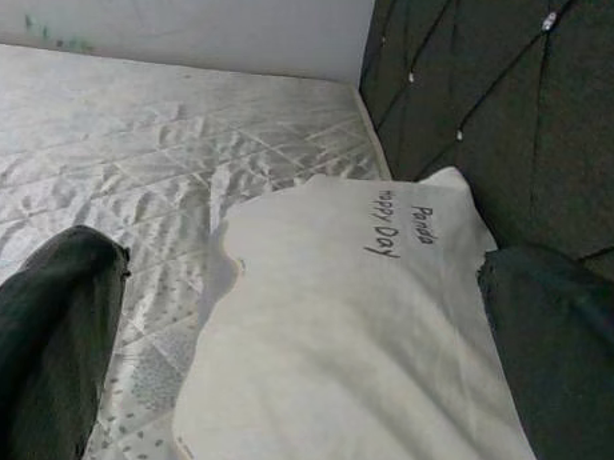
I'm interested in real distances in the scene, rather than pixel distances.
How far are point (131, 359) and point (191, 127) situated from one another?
595 millimetres

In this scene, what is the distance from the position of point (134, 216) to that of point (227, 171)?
211mm

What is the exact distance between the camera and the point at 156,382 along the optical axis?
22.13 inches

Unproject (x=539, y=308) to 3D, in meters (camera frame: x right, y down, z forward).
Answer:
(0.035, 0.012, 0.087)

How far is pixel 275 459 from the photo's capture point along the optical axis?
351 mm

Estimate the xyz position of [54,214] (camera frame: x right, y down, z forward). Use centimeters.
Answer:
(-36.7, -2.3, 76.6)

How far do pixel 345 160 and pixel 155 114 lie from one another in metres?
0.40

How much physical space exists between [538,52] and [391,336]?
0.34 meters

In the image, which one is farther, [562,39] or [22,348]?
[562,39]

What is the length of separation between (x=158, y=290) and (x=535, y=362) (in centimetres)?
63.1

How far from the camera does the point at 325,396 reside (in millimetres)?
376

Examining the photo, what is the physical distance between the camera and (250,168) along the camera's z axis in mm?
964

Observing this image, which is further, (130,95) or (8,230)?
(130,95)

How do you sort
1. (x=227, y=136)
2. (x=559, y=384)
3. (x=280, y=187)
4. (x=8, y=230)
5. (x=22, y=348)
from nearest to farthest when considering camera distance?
1. (x=22, y=348)
2. (x=559, y=384)
3. (x=8, y=230)
4. (x=280, y=187)
5. (x=227, y=136)

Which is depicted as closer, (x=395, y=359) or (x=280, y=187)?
(x=395, y=359)

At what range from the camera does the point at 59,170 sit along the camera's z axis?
2.841ft

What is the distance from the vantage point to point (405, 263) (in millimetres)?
496

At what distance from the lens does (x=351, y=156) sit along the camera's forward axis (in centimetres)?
105.9

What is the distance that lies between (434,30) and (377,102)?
314 millimetres

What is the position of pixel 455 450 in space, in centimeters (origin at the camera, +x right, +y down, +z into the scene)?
(9.1, 13.5, 34.3)

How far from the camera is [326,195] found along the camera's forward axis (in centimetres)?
63.3

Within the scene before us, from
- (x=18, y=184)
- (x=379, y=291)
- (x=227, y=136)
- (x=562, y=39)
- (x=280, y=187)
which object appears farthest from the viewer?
(x=227, y=136)

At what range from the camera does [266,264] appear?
20.21 inches
